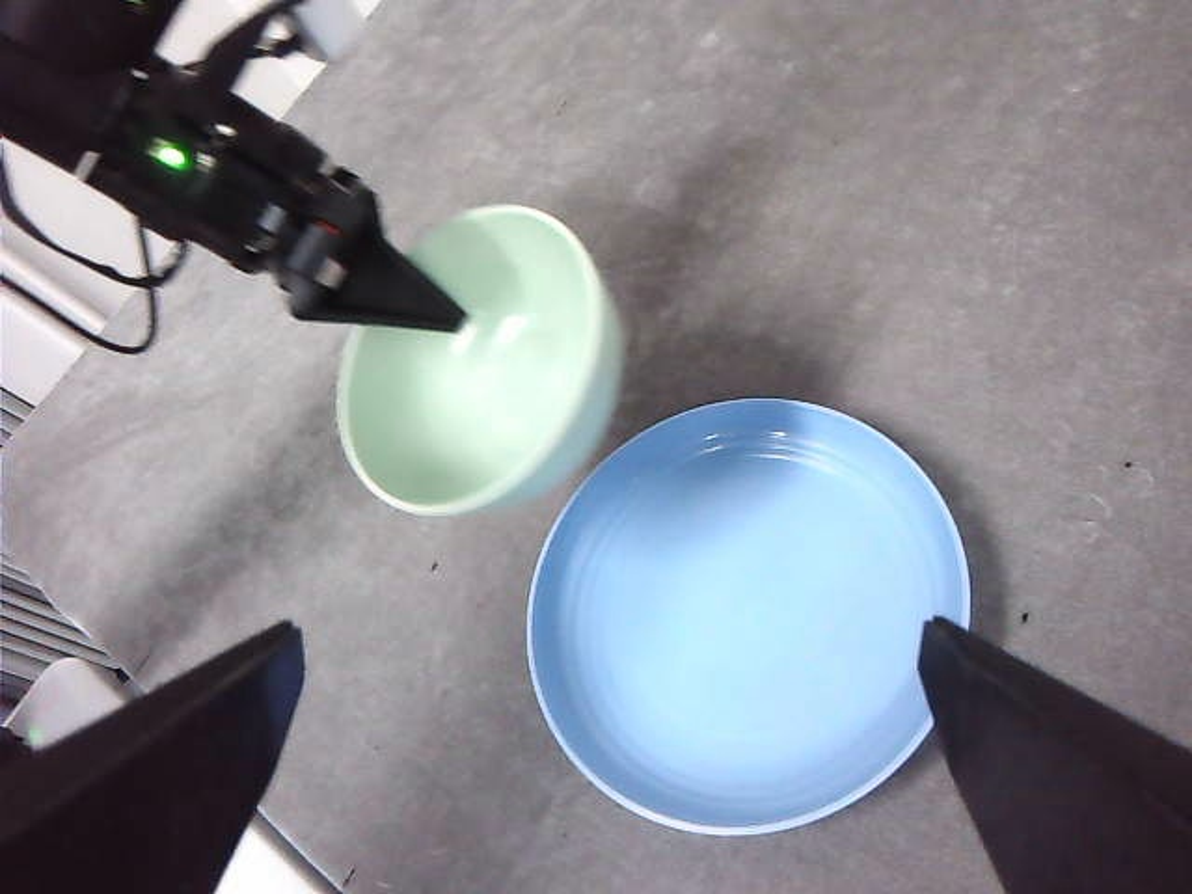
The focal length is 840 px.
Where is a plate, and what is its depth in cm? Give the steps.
Pixel: (745, 613)
Edge pixels: (671, 826), (818, 406)
Apparent size = sqrt((818 - 671)^2 + (826 - 406)^2) = 445 px
True size: about 19.5 cm
Depth = focal length * true size / apparent size = 840 * 19.5 / 445 = 36.8 cm
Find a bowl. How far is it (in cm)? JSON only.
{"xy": [475, 373], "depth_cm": 42.5}
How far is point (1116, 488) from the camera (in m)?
0.351
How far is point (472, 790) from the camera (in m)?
0.399
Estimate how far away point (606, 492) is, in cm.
42.3
